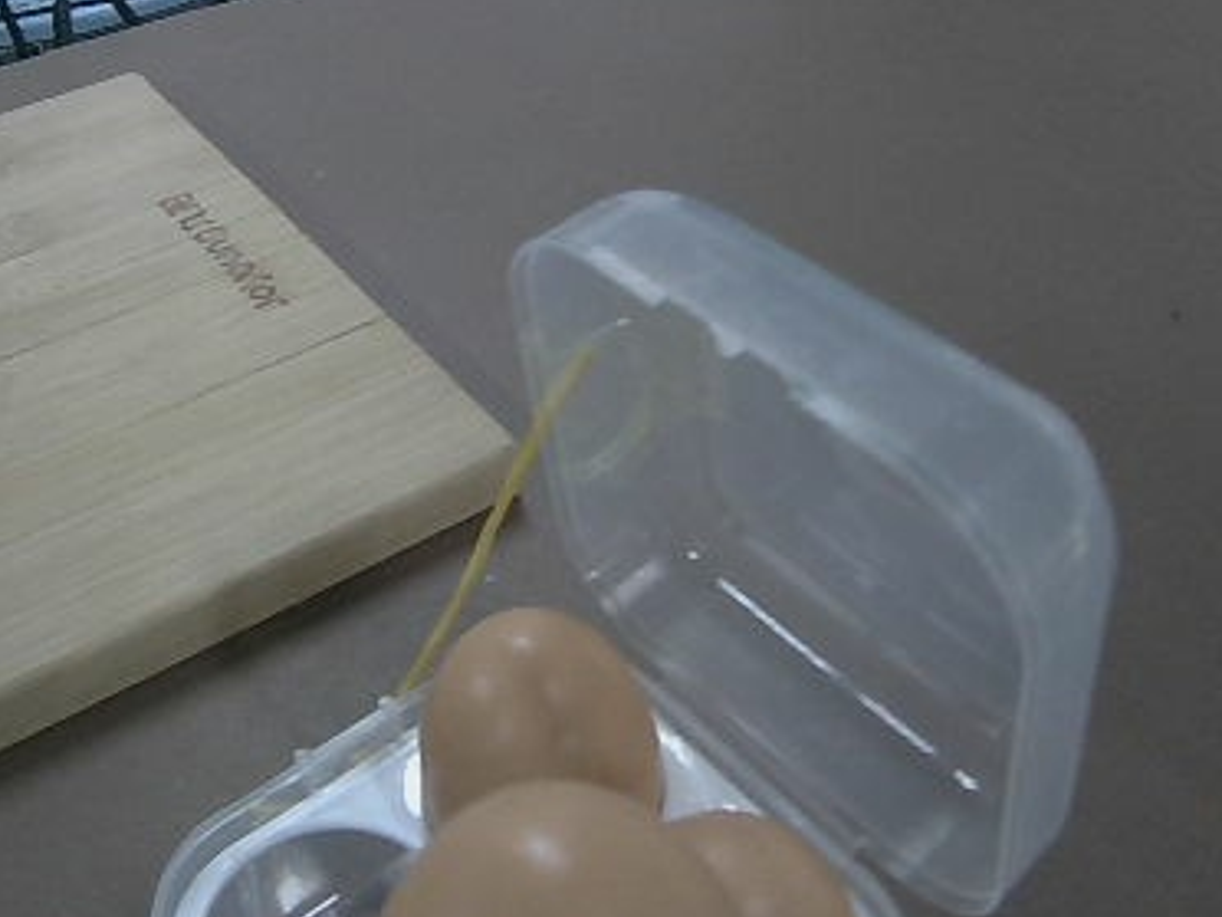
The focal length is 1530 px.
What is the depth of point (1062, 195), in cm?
46.9
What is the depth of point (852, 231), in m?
0.46
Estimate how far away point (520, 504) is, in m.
0.37
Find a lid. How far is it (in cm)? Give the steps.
Position in the image: (842, 537)
Endpoints: (530, 380), (1084, 709)
Apparent size = sqrt((1084 - 530)**2 + (709 - 380)**2) = 644 px
Actual size ~ 10.4 cm
Depth = focal length * actual size / apparent size = 1530 * 10.4 / 644 = 24.7 cm
